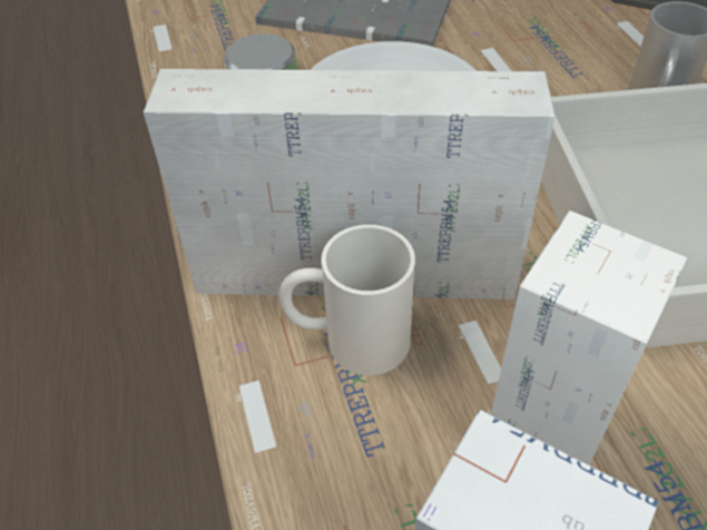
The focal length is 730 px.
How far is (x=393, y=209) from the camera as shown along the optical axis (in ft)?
1.876

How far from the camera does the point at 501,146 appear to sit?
1.703 ft

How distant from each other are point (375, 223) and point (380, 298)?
8.1 cm

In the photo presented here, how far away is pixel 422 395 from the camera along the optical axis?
1.931 feet

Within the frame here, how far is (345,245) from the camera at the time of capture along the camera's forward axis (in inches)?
22.59

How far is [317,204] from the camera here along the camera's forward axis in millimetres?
571

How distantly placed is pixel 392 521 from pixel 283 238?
235mm

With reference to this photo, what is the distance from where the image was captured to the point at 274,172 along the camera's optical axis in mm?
547

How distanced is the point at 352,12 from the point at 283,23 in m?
0.092

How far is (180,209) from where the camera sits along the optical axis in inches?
22.93

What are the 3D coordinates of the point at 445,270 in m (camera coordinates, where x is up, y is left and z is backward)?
(-0.004, -0.079, -0.624)

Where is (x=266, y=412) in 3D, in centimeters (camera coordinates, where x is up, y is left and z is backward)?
(-11.7, 6.9, -58.2)

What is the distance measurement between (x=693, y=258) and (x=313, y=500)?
41.0cm

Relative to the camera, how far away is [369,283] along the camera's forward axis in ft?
2.026

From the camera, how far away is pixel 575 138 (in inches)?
30.13

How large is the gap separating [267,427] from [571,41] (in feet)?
2.093

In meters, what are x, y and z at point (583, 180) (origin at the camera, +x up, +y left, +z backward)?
(0.075, -0.206, -0.648)
